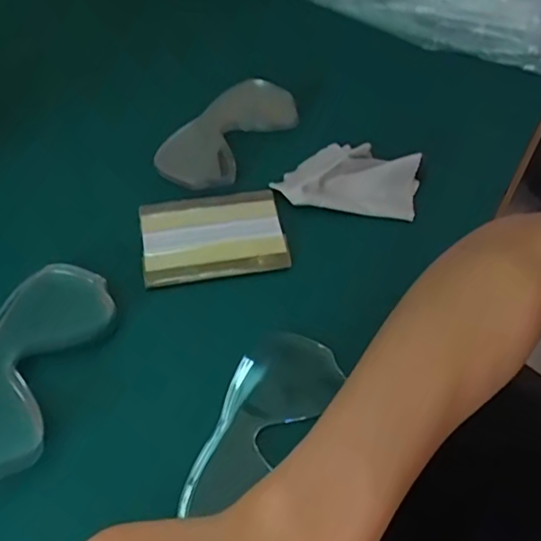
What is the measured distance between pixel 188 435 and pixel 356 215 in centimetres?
20.4

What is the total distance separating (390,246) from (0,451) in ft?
0.941

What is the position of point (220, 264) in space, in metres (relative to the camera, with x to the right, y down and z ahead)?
(-0.035, -0.004, 0.404)

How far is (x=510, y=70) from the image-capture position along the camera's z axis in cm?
57.4

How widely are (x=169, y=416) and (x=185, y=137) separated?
8.62 inches

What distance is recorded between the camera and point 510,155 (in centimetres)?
76.8

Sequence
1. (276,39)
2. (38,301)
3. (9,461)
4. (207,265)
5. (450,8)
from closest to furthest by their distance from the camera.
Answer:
1. (9,461)
2. (38,301)
3. (207,265)
4. (450,8)
5. (276,39)

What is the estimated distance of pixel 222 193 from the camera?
444 millimetres

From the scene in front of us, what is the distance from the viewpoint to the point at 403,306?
0.300 meters

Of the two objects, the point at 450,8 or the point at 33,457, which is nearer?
the point at 33,457

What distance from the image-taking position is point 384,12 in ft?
1.863

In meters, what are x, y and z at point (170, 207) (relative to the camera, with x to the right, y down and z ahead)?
(-0.074, -0.047, 0.427)

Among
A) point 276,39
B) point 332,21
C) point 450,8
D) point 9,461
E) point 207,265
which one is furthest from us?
point 276,39

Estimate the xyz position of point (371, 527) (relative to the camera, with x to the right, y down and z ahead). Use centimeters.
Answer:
(4.1, 10.3, 23.1)

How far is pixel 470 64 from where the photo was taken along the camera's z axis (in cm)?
58.8

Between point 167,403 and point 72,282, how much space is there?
10.7 centimetres

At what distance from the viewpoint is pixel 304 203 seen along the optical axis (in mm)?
432

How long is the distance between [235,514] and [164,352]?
0.620 ft

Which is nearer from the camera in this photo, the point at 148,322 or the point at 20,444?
the point at 20,444

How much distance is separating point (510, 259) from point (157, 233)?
9.34 inches

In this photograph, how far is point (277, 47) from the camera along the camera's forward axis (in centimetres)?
74.5

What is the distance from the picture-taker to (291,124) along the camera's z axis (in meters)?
0.496

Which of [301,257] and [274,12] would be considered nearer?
[301,257]
